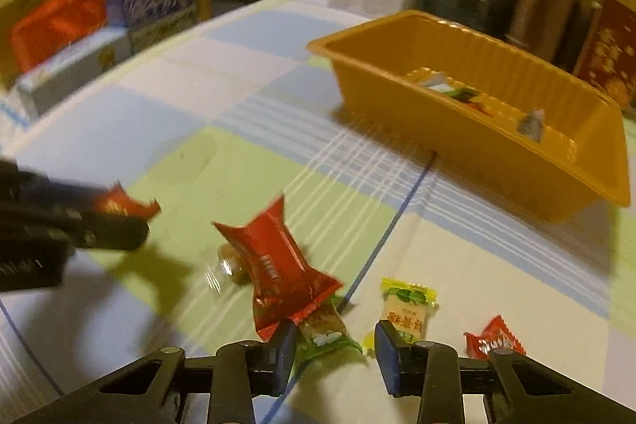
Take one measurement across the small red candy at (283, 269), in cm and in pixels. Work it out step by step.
Physical size ~ 5.4 cm
Edges: (261, 213), (303, 318)
Apparent size = sqrt((303 - 261)**2 + (318 - 213)**2) = 113 px
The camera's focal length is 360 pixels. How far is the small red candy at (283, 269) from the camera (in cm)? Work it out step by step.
Distance = focal length * physical size / apparent size = 360 * 5.4 / 113 = 17.2 cm
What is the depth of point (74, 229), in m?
0.116
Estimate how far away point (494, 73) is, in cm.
34.7
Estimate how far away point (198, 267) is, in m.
0.199
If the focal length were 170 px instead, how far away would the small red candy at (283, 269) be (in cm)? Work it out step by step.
Distance = focal length * physical size / apparent size = 170 * 5.4 / 113 = 8.1 cm
